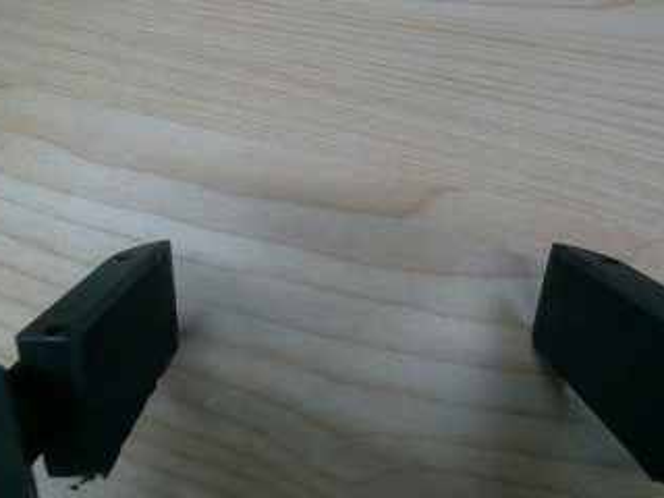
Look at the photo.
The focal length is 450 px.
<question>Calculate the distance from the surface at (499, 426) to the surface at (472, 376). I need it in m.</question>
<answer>0.011m.</answer>
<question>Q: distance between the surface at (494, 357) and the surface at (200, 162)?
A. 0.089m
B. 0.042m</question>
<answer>A</answer>
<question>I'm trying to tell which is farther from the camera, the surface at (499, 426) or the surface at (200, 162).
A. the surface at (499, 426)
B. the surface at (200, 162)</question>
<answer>B</answer>
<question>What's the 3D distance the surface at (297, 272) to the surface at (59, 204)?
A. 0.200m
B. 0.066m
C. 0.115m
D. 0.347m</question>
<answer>B</answer>
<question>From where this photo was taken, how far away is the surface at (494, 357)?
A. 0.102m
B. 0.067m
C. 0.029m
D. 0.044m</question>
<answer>A</answer>
